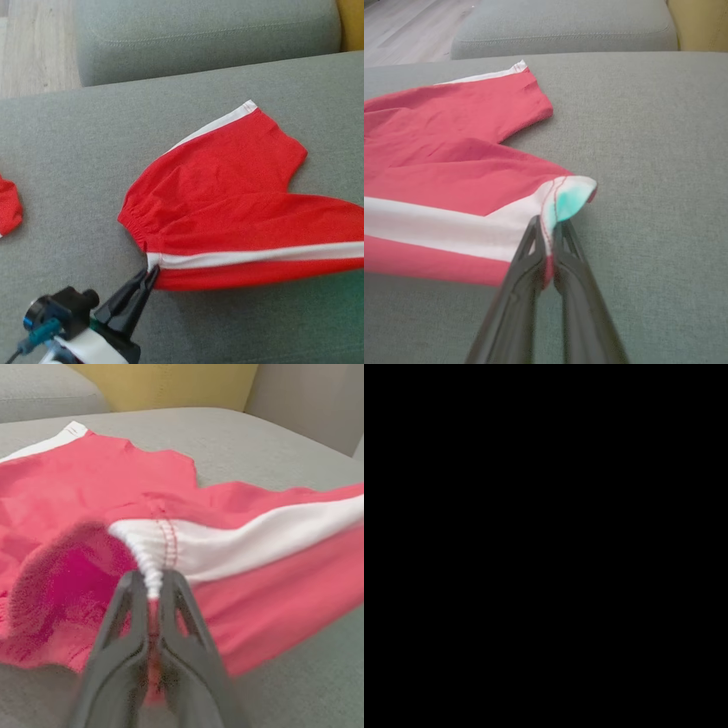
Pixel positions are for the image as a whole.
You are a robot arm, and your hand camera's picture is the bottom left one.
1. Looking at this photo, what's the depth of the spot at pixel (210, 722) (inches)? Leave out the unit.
2.6
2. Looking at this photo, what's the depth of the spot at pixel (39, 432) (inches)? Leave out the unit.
17.3
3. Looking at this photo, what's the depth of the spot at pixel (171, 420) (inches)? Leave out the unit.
23.0
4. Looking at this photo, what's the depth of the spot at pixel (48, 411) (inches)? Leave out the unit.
27.1
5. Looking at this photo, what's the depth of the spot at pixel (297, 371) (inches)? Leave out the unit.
35.7
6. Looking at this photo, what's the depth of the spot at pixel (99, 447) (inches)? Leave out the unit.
15.8
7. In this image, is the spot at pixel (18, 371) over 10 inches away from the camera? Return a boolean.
True
